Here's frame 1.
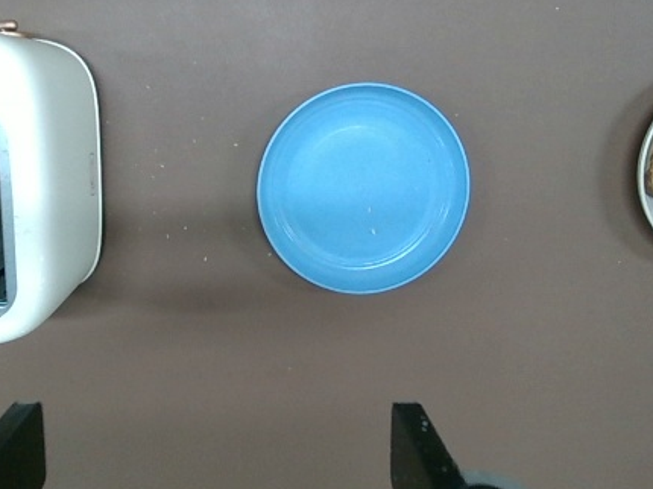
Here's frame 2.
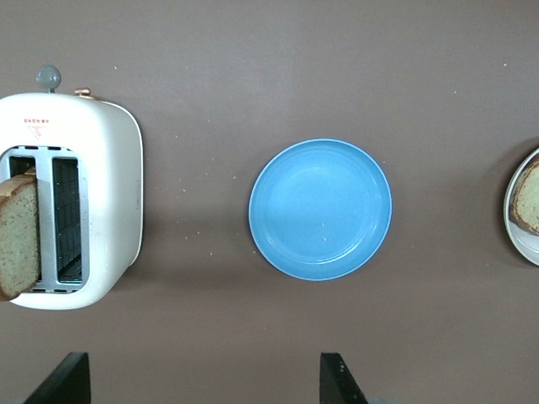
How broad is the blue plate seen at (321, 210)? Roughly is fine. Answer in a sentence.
The blue plate seen at (321, 210) is approximately 201 mm in width.

